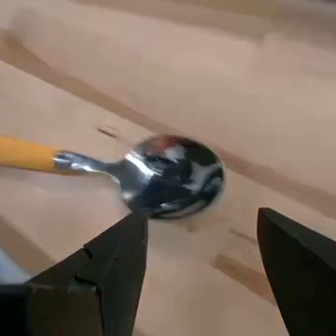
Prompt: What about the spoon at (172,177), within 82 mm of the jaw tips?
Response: Yes

